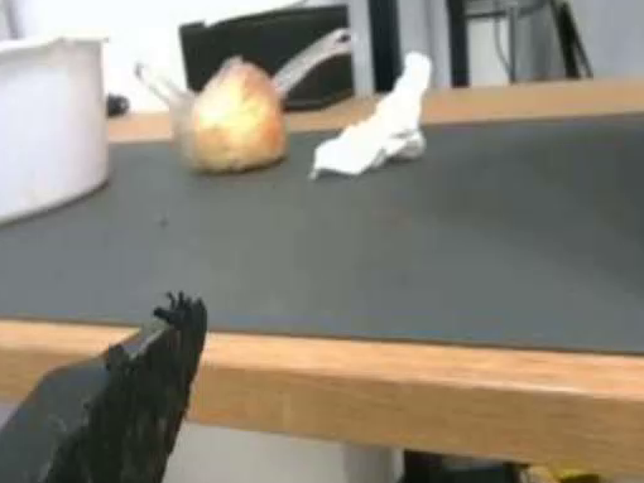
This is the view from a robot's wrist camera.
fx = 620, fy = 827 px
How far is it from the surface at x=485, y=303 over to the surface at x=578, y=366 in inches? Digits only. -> 2.2
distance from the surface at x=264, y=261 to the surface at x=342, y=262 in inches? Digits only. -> 1.8
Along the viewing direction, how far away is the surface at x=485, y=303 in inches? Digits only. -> 9.9
